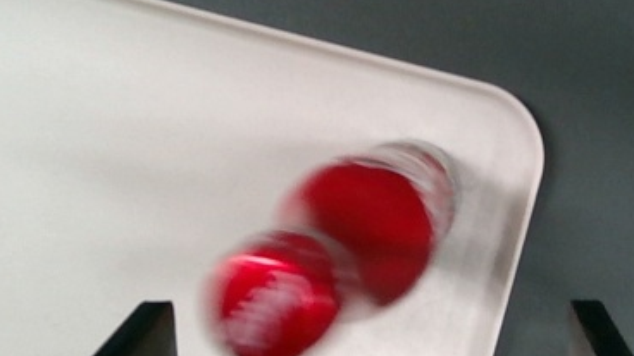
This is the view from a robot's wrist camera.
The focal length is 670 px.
**How far should I advance the hand so its fingertips are level with the bottle at (360,224) in centimeters?**
About 5.9 centimeters

**How far does the bottle at (360,224) sit to either side of the jaws in centimeters?**
Left: 0.5 centimeters

